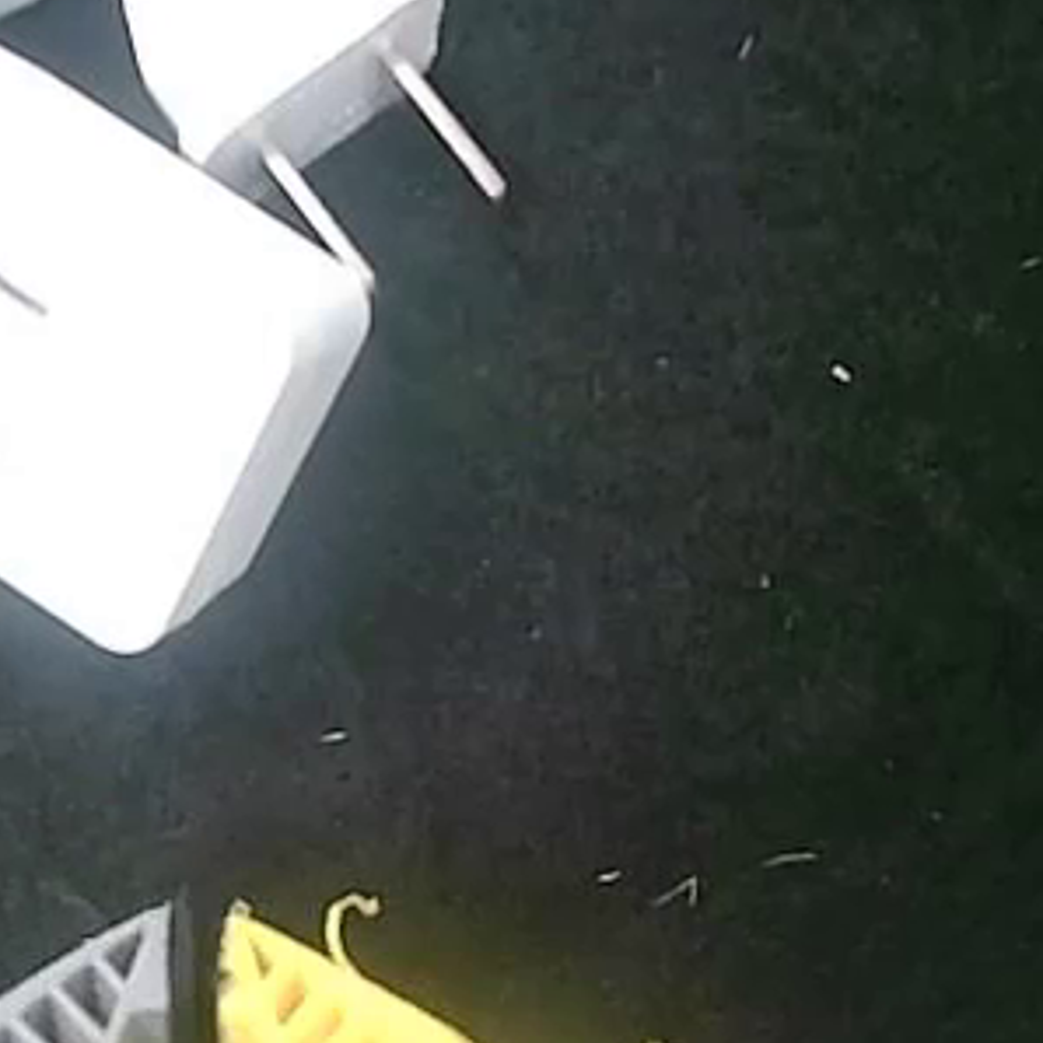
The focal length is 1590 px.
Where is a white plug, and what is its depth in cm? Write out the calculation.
Location: (274, 36)
Opposite edges: (168, 117), (438, 19)
Size in the image = sqrt((438 - 168)^2 + (117 - 19)^2) = 287 px
True size: about 2.3 cm
Depth = focal length * true size / size in the image = 1590 * 2.3 / 287 = 12.7 cm
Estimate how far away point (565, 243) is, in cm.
13.0
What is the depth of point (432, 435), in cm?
12.9
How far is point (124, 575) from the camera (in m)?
0.116
